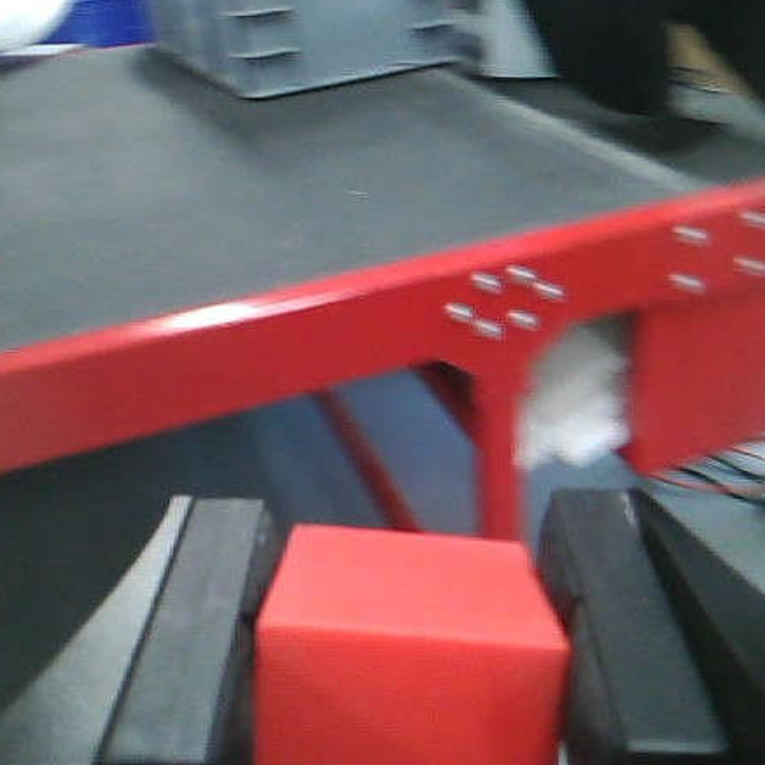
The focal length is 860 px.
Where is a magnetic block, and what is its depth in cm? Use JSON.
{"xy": [412, 643], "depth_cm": 9.4}
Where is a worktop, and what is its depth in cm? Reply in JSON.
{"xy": [100, 188], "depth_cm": 107.7}
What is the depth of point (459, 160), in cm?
108.2
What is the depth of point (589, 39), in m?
1.081
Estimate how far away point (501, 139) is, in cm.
114.3
